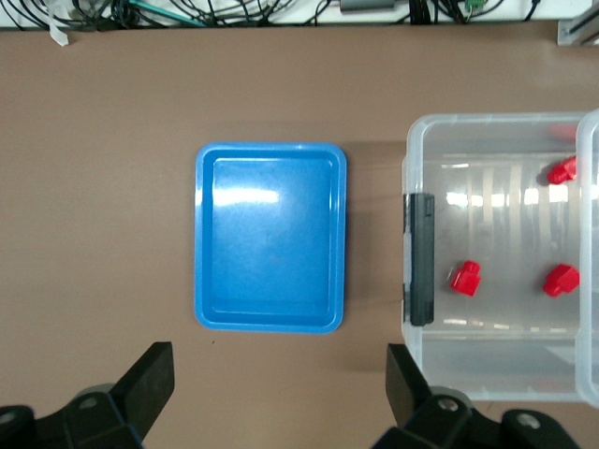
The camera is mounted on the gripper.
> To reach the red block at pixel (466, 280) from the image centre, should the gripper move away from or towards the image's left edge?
away from
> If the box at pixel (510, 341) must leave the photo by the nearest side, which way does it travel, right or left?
right
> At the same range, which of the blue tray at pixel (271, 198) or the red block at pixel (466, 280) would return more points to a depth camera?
the blue tray
